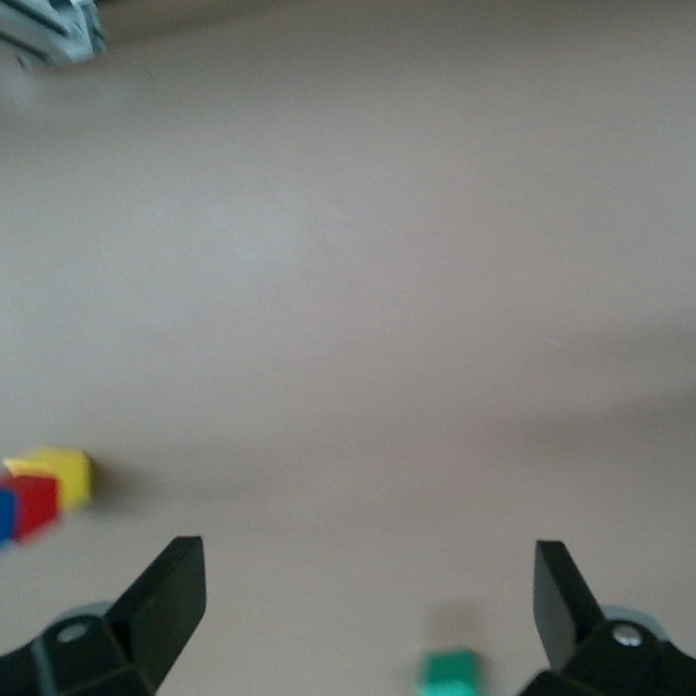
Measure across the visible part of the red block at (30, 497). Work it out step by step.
Actual size ≈ 5.3 cm
Opposite edges: (23, 475), (42, 529)
Size in the image = √((42 - 23)² + (529 - 475)²) = 57 px
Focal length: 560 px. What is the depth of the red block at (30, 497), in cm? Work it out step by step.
Distance from the camera = focal length · actual size / size in the image = 560 · 5.3 / 57 = 52.1 cm
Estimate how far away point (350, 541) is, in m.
0.562
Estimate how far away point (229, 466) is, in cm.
56.6
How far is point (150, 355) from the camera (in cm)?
55.7
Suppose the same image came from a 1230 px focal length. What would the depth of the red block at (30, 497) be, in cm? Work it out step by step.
Distance from the camera = focal length · actual size / size in the image = 1230 · 5.3 / 57 = 114.4 cm
